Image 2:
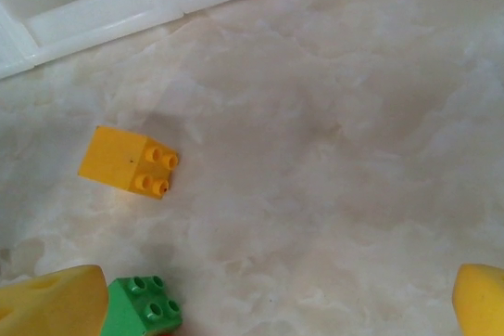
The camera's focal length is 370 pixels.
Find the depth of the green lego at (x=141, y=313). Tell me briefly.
About 6.8 inches from the camera.
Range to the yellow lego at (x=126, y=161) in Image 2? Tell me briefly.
It's about 7.9 inches away.
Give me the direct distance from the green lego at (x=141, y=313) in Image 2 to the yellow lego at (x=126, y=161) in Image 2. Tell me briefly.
About 3.1 inches apart.
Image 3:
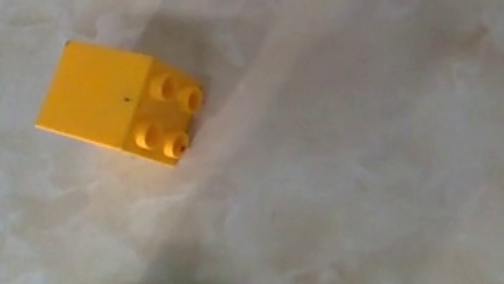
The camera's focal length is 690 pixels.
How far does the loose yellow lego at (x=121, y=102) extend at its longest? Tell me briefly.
Roughly 2.0 inches.
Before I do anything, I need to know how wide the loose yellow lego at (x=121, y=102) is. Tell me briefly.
Somewhere near 1.3 inches.
